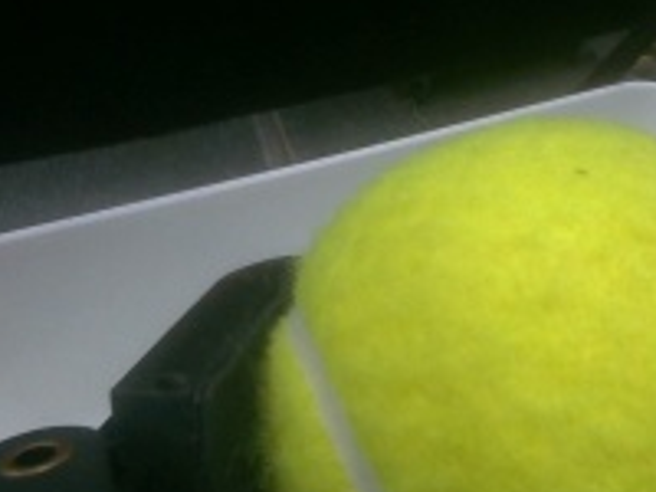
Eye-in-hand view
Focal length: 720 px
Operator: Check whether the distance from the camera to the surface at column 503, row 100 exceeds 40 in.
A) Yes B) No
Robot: A)
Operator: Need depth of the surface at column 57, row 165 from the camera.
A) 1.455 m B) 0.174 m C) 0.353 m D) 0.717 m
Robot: A)
